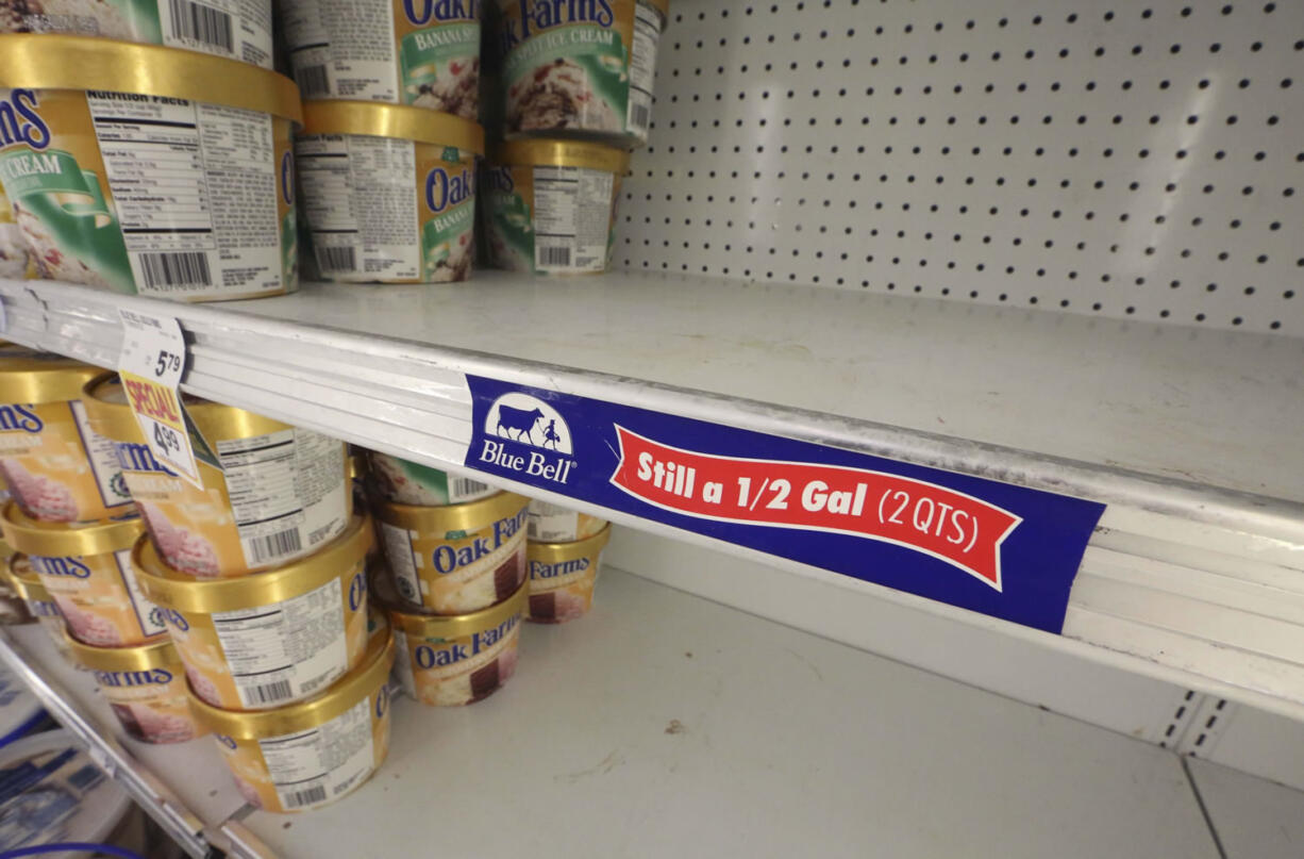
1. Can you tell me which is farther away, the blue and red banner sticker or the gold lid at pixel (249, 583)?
The gold lid
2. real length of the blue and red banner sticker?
About 23.1 cm
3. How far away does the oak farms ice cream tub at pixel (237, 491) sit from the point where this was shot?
About 47.6 cm
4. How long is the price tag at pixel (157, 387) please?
About 10.6 cm
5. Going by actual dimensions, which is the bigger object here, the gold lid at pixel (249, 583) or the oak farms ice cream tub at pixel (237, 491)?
The oak farms ice cream tub
